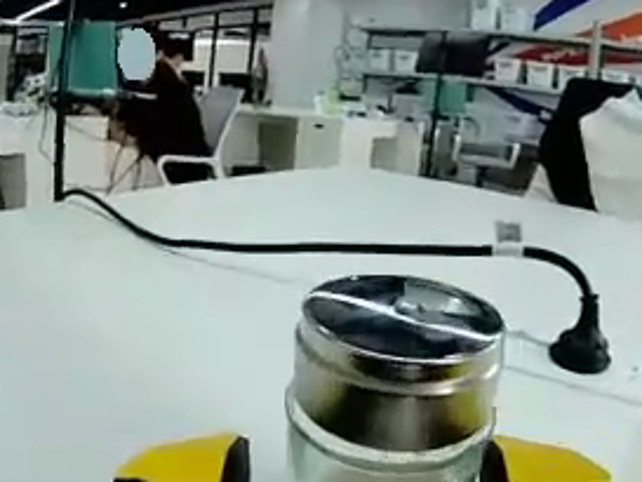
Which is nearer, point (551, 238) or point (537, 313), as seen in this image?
point (537, 313)

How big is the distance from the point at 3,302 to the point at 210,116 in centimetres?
210.0

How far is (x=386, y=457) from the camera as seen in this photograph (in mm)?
89

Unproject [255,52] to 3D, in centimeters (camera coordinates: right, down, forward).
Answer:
(-76.0, -208.0, 522.8)

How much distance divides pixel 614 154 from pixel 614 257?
1.495 feet

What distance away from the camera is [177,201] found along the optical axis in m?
0.574

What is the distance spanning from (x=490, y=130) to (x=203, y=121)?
336.8cm

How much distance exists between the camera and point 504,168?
404.5cm

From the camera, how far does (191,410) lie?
0.661 ft

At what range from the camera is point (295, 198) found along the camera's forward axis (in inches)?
25.47

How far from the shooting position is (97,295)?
305 millimetres

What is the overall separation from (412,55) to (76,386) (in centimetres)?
528.2

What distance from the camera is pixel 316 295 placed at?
0.359ft

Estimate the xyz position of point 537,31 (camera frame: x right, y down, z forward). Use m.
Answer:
(2.178, -2.135, 4.397)

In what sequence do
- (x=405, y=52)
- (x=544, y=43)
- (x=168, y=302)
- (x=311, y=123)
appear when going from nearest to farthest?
1. (x=168, y=302)
2. (x=311, y=123)
3. (x=544, y=43)
4. (x=405, y=52)

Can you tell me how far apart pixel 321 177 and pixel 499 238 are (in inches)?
23.39

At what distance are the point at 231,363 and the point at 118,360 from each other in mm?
58

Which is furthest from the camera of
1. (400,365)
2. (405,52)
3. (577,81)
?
(405,52)

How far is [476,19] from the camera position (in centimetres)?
451.3

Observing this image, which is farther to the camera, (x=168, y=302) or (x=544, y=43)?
(x=544, y=43)

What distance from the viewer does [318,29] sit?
5.098 m

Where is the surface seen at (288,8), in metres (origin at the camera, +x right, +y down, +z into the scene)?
(-0.397, -2.528, 4.999)

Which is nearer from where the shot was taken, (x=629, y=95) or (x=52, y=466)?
(x=52, y=466)
